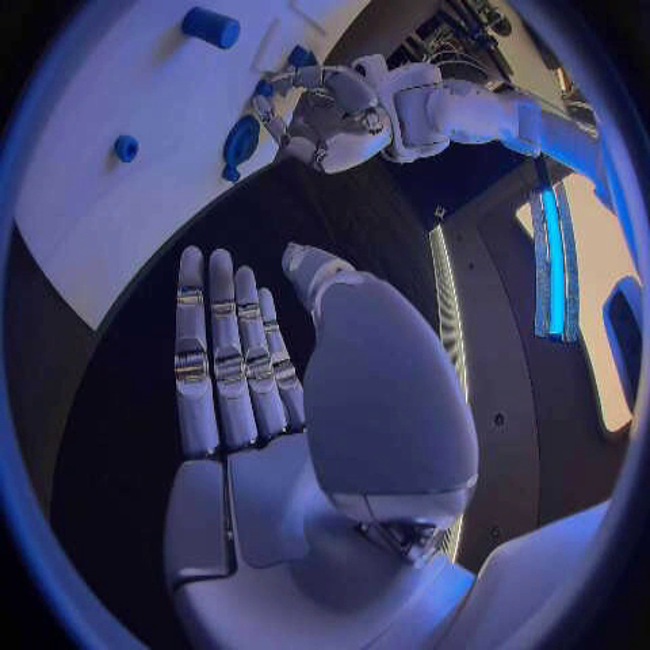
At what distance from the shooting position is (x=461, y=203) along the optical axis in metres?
1.811

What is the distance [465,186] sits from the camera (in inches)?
64.54

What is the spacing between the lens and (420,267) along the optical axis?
1630mm

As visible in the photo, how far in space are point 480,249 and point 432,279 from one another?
0.626 metres

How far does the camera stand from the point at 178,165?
12.0 centimetres

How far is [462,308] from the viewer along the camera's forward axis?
4.914 ft

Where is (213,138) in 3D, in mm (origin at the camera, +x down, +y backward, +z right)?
(-161, -139, -117)

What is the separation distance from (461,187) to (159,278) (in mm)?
2831

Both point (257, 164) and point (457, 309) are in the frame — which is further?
point (457, 309)

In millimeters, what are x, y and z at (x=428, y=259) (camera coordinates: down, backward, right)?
(-630, -1956, 1312)

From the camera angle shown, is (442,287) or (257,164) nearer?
(257,164)

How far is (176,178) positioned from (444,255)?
2509mm

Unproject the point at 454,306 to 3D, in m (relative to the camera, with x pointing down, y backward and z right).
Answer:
(-0.142, -1.596, 1.378)

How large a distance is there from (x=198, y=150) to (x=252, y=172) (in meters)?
0.176

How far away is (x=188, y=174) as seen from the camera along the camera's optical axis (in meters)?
0.143

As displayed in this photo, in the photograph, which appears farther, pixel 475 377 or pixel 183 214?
pixel 475 377

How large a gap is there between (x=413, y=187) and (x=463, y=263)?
3.254ft

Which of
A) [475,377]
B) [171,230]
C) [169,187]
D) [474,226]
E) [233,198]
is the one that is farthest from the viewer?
[474,226]

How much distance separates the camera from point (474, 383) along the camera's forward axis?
1.157 metres

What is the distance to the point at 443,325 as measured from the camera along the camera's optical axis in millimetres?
1651

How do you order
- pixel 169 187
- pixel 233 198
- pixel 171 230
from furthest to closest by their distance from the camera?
pixel 233 198 → pixel 171 230 → pixel 169 187

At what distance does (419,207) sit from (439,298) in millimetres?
1066

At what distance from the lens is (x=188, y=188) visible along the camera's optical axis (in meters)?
0.159
